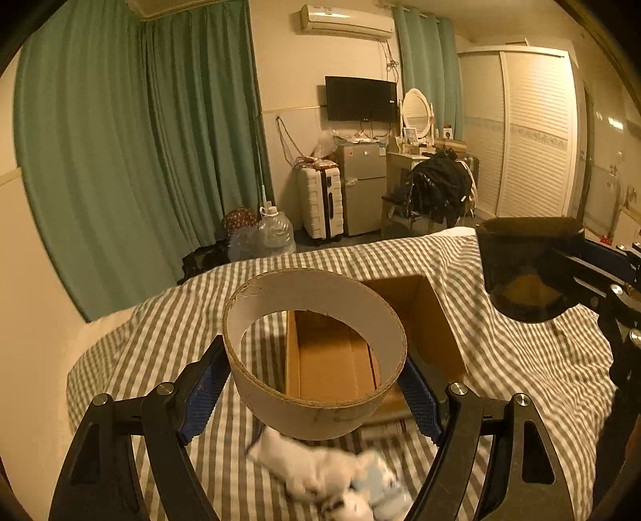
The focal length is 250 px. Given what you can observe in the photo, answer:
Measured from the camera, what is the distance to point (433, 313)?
0.331 meters

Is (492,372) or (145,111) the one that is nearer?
(492,372)

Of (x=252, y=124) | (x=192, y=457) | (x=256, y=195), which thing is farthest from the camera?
(x=256, y=195)

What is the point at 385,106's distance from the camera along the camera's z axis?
1.840 metres

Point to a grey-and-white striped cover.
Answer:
(521, 361)

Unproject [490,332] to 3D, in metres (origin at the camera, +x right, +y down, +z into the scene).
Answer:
(0.294, 0.096, 0.318)

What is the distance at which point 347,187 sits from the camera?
6.022 ft

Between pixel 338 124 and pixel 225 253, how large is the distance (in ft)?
4.958

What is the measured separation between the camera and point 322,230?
1.957m

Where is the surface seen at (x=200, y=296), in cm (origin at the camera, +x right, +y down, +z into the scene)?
(-21.6, 4.4, 44.9)

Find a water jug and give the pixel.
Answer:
(277, 232)

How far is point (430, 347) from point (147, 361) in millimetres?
415

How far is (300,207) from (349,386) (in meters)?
1.922

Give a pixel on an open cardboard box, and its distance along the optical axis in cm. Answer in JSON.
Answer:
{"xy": [425, 321], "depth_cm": 35.7}

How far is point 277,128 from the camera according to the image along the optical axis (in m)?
1.816

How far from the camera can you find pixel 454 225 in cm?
134.9

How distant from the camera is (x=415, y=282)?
370 millimetres

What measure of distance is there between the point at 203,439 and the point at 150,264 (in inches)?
51.33

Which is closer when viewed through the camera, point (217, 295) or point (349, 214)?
point (217, 295)

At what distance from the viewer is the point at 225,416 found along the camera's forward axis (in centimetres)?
27.3
